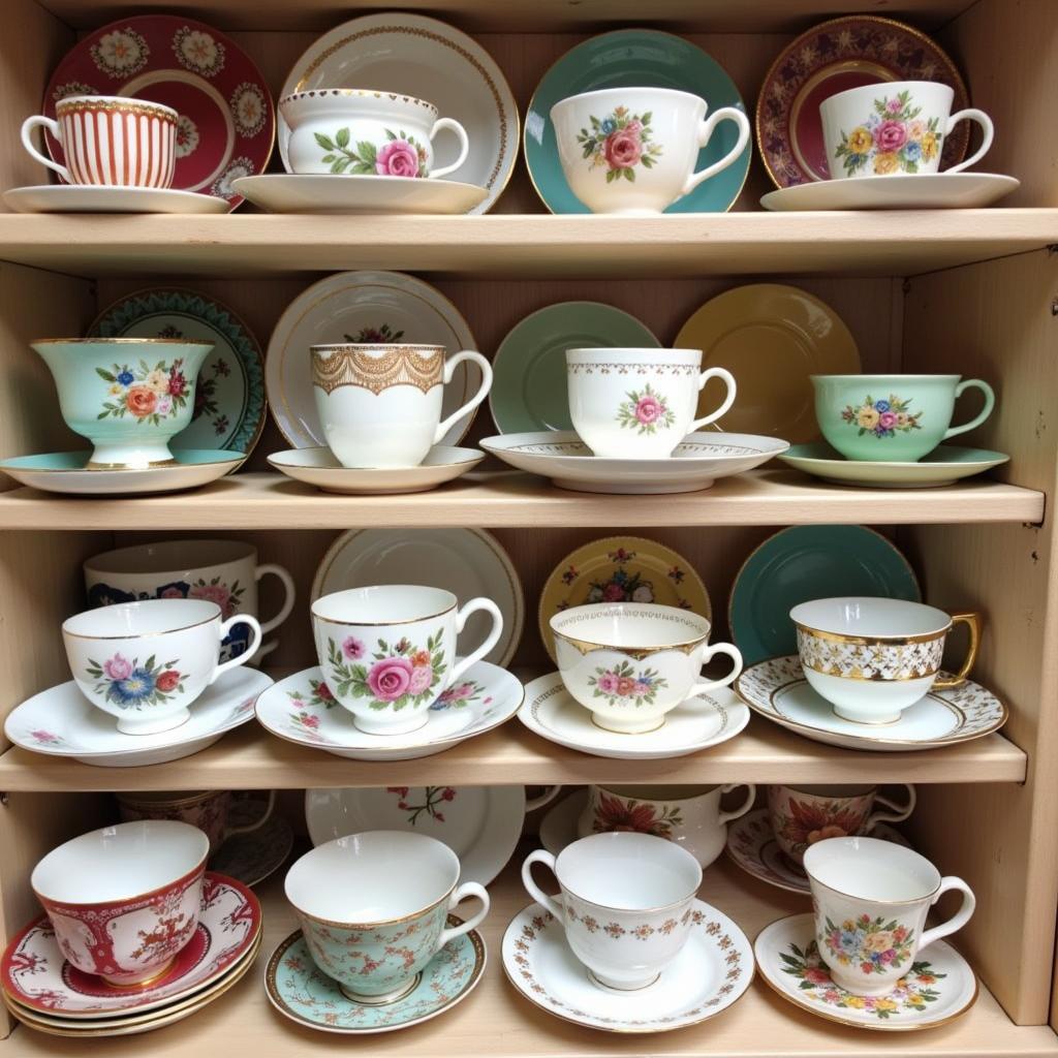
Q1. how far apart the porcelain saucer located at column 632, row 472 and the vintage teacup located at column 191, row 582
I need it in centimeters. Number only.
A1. 31.7

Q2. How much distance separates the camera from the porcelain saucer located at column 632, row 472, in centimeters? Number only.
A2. 88.0

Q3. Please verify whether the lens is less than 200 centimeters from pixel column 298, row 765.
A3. Yes

